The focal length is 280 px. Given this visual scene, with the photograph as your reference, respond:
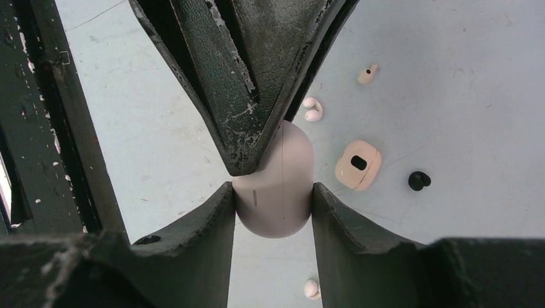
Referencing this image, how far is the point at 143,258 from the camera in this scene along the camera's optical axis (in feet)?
0.148

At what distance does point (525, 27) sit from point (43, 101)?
58.6 cm

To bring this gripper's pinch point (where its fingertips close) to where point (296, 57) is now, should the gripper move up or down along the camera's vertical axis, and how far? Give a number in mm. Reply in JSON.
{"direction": "up", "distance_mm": 47}

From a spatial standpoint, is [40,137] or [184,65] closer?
[184,65]

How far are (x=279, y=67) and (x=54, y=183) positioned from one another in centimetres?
28.4

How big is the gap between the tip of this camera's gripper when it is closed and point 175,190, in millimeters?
175

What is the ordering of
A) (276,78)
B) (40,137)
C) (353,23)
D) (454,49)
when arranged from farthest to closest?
(454,49), (353,23), (40,137), (276,78)

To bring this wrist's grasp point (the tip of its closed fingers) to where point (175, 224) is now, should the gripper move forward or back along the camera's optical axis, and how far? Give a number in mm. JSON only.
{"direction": "back", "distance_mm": 59}

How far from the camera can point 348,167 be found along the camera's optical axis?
0.990 ft

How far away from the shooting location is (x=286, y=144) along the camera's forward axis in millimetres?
121

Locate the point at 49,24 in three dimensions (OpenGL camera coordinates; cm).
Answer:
(-22.0, 12.7, -26.7)

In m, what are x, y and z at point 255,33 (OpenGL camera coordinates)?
(-0.006, 0.038, -0.085)

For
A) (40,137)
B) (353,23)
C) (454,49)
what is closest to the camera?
(40,137)

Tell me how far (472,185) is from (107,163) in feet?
1.424

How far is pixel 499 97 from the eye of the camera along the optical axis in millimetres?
365

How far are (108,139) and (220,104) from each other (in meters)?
0.228

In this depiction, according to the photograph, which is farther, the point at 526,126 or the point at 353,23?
the point at 526,126

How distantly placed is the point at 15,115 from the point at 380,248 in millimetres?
338

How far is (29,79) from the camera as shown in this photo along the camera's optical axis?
26.1 cm

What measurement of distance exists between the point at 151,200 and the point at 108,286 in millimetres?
265

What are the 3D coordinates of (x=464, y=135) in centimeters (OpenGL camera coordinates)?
(24.5, 2.5, -35.5)

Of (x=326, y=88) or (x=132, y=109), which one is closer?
(x=132, y=109)

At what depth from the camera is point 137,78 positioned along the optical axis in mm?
281

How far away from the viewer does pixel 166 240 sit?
7.5 cm

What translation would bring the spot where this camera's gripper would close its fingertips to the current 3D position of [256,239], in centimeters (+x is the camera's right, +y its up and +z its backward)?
(-1.9, -7.6, -15.6)

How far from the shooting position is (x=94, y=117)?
0.273m

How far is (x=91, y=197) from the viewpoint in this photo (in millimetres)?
277
